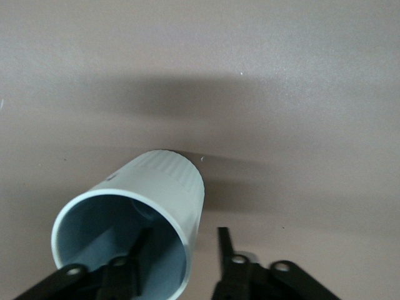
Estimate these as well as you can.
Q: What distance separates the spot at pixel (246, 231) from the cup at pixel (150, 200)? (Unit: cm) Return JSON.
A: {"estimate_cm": 13.7}
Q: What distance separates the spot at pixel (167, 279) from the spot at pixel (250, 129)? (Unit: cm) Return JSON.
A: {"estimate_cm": 13.3}
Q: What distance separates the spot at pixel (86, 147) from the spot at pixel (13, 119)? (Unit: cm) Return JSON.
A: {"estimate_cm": 7.9}
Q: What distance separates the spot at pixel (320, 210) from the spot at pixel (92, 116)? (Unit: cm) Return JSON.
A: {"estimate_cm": 22.9}
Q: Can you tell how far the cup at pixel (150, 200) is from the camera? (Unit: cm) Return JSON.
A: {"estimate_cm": 13.2}
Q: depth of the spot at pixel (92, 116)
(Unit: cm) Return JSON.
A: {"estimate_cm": 22.6}
